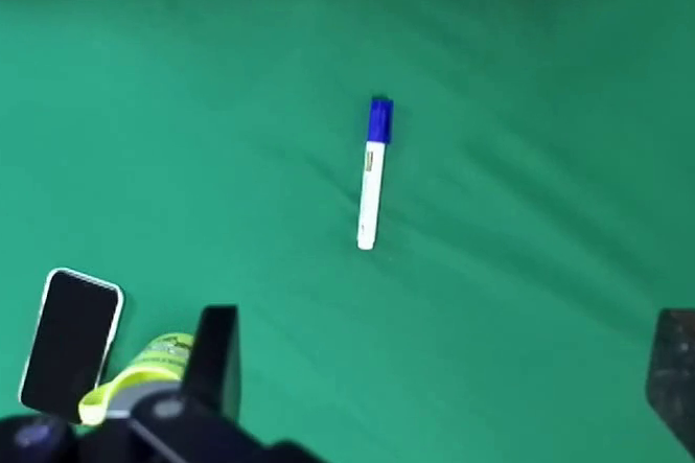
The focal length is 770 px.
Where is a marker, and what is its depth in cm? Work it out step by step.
Location: (383, 109)
Edge pixels: (365, 248), (383, 98)
Size in the image = sqrt((383 - 365)^2 + (248 - 98)^2) = 151 px
Physical size ≈ 13.4 cm
Distance from the camera = focal length * physical size / size in the image = 770 * 13.4 / 151 = 68.3 cm
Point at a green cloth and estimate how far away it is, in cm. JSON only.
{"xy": [680, 143], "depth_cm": 65.5}
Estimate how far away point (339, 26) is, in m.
0.66
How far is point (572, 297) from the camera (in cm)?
69.1
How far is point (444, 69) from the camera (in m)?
0.66
